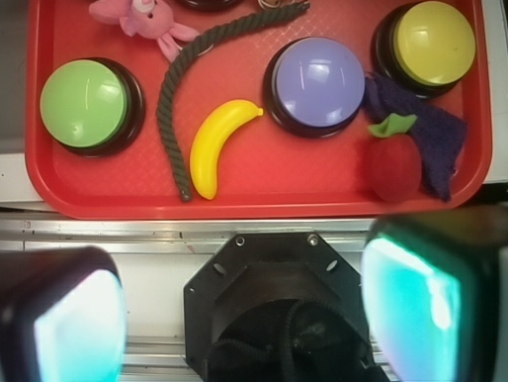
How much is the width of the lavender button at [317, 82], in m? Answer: I'd estimate 0.075m.
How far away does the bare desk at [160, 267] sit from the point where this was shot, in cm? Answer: About 28.3cm from the camera.
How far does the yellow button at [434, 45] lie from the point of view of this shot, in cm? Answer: The yellow button at [434, 45] sits about 26.8cm away.
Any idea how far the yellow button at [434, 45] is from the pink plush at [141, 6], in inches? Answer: ~9.6in
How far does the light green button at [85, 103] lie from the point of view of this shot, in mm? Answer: It's roughly 252mm from the lens.
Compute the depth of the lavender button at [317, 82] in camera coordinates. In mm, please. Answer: Maybe 259mm.
